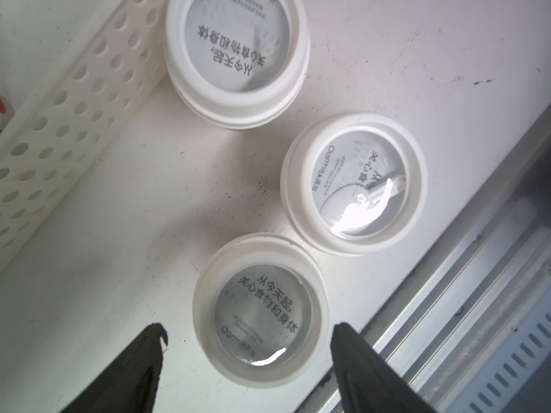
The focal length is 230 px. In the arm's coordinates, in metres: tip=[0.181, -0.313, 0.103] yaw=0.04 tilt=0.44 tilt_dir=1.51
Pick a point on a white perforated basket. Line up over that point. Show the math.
White perforated basket: at (91, 92)
Spot straight below the gripper: (247, 303)
Gap right in the image ≈ -0.081 m
Gap up in the image ≈ 0.103 m
Image right, in the arm's axes = (cos(yaw), sin(yaw)) = (cos(0.04), sin(0.04)) = (0.999, 0.040)
Image up, in the arm's axes = (-sin(yaw), cos(yaw)) = (-0.040, 0.999)
Move = gap right × image right + gap up × image up = -0.081 × (0.999, 0.040) + 0.103 × (-0.040, 0.999) = (-0.085, 0.100) m
New position = tip + move = (0.181, -0.313) + (-0.085, 0.100) = (0.096, -0.213) m
Distance to move = √((-0.085)² + 0.100²) = 0.131 m
Lined up already (within 0.02 m)? 0.131 ≥ 0.02, so no
